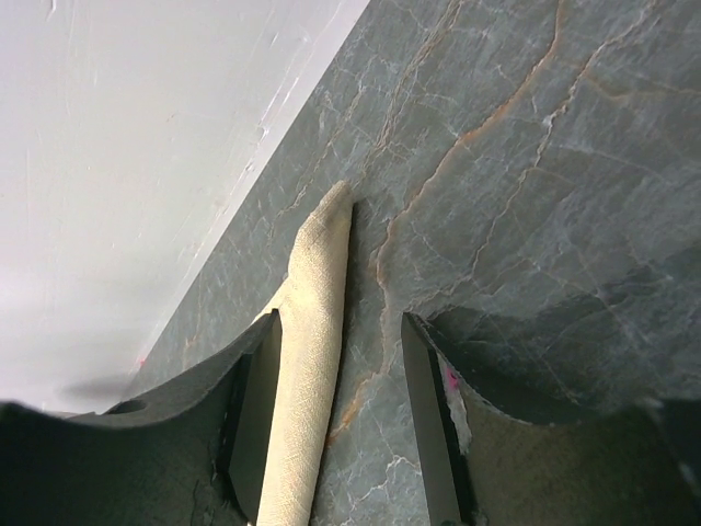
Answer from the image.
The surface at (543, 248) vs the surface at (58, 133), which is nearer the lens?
surface at (543, 248)
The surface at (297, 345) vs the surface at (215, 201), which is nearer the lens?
surface at (297, 345)
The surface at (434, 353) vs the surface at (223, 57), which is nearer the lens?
surface at (434, 353)
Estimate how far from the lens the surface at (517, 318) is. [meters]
0.121
